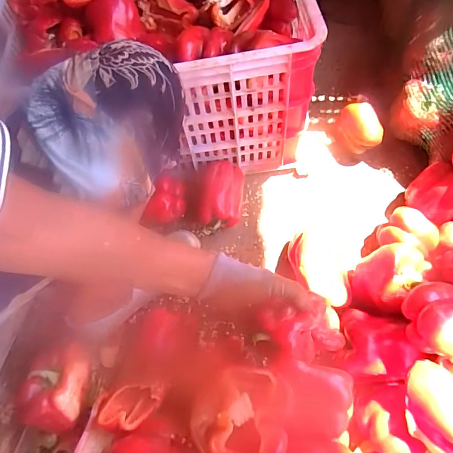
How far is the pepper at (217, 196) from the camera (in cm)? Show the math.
Opposite edges: (223, 160), (216, 231)
Actual size: about 13.1 cm
Size in the image = sqrt((223 - 216)^2 + (231 - 160)^2) = 71 px
Focal length: about 380 px
Distance = focal length * actual size / size in the image = 380 * 13.1 / 71 = 70.1 cm
